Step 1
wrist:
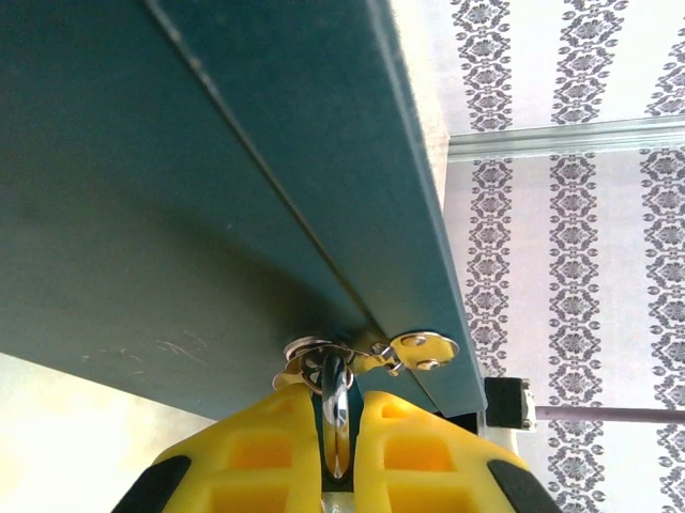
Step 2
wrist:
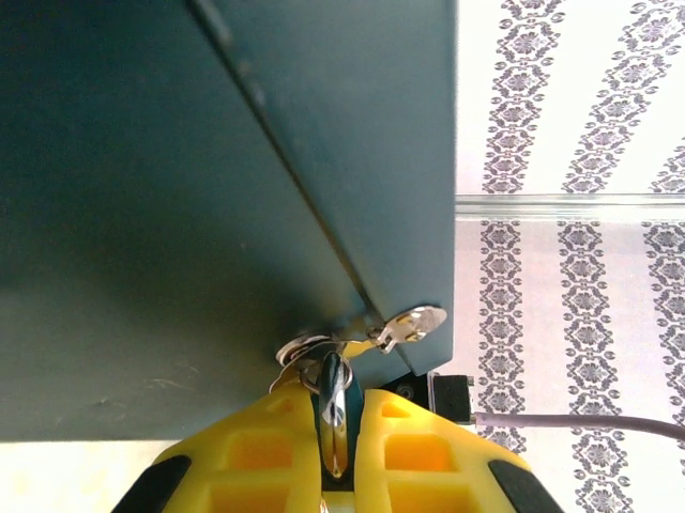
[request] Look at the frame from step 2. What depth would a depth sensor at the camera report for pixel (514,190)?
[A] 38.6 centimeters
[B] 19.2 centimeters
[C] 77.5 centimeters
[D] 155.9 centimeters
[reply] [C]
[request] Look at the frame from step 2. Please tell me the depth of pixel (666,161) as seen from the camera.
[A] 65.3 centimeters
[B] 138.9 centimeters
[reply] [A]
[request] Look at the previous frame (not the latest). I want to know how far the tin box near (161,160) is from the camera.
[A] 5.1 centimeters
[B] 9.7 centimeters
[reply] [A]
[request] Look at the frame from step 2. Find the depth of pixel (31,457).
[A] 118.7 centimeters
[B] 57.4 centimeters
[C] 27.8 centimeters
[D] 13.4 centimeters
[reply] [D]
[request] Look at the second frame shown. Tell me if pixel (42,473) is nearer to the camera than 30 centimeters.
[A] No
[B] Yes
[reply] [B]
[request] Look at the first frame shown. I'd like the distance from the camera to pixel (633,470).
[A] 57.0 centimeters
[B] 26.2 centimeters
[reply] [A]
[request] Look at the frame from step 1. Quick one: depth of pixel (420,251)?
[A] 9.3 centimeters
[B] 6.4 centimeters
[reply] [B]
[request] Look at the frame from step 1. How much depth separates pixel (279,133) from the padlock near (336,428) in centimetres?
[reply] 2.7 centimeters
